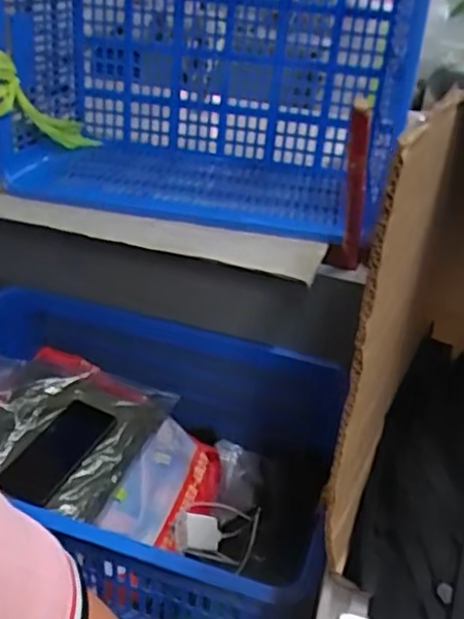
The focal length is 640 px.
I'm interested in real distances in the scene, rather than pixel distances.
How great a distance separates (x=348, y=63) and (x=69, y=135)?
507mm

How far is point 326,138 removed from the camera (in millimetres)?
1182

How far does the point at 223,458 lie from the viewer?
1007 millimetres

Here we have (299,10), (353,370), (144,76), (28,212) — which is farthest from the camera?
(144,76)

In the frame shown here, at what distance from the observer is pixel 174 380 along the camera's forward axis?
3.371 ft

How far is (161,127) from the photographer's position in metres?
1.21

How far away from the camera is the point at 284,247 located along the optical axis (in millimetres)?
915

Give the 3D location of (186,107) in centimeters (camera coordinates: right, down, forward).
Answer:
(-8.5, -38.0, 119.7)

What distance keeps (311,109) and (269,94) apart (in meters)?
0.08

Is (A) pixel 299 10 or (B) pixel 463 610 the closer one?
(B) pixel 463 610

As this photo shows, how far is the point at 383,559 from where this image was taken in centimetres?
45.8

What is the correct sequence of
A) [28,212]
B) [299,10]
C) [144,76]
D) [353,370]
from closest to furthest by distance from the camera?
[353,370] → [28,212] → [299,10] → [144,76]

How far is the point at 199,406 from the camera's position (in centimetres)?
102.7

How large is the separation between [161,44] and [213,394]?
2.111 feet

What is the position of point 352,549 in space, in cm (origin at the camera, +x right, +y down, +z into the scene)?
(8.8, 17.5, 47.3)

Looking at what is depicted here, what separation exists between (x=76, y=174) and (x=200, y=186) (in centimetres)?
20.7

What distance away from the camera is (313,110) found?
46.24 inches

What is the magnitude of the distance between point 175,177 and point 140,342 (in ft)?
0.97

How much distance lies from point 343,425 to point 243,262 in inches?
19.39

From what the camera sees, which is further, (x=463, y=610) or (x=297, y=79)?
(x=297, y=79)

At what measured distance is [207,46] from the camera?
1133 mm

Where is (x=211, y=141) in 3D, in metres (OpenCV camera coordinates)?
(-0.039, -0.316, 1.198)

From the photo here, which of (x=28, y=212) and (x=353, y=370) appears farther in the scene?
(x=28, y=212)
